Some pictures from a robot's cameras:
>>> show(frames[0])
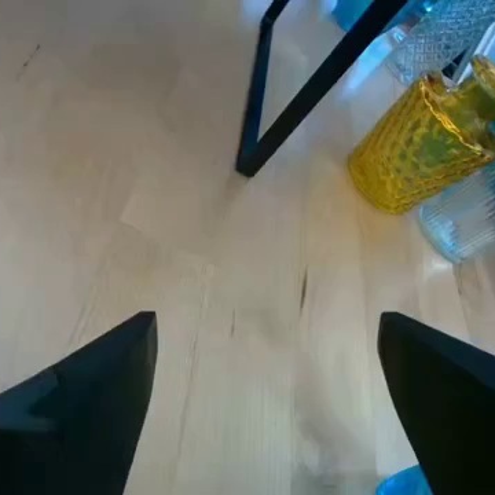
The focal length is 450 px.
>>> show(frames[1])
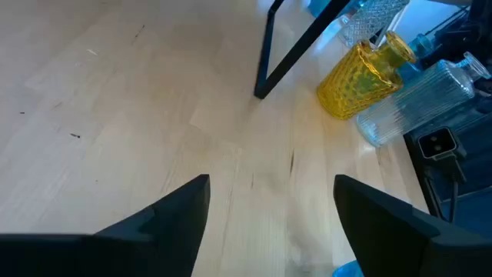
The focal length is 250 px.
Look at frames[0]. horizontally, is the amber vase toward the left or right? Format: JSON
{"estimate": "right"}
